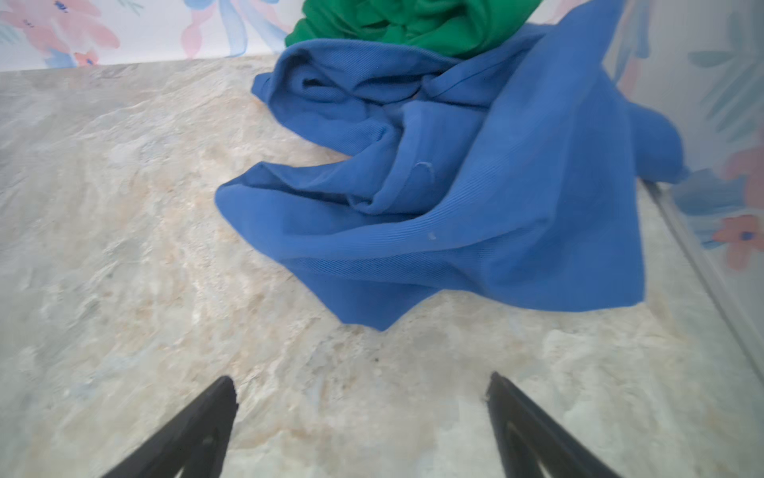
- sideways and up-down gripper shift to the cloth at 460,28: right 81 mm / up 132 mm
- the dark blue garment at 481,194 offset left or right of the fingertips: right 66 mm
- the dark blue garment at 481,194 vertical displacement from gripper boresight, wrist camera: up 41 mm
